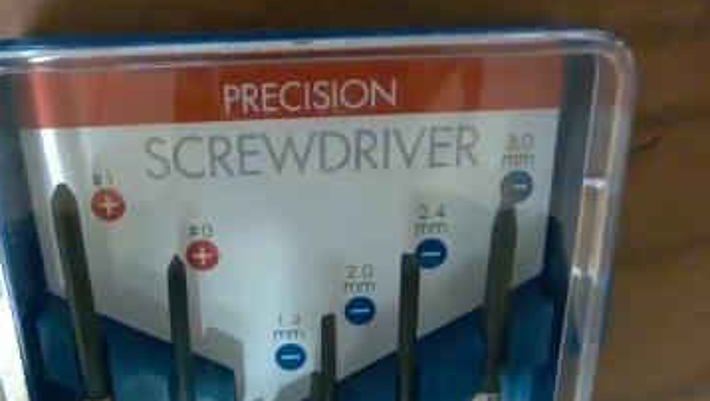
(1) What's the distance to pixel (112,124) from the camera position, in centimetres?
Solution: About 6.4 cm.
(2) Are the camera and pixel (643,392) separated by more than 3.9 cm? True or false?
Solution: True
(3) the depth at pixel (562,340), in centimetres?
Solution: The depth is 7.3 cm.
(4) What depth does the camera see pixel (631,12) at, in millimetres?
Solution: 82 mm or so.
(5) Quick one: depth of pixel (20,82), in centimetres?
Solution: That's 6.1 cm.
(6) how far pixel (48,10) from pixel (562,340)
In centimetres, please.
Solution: ~7.0 cm
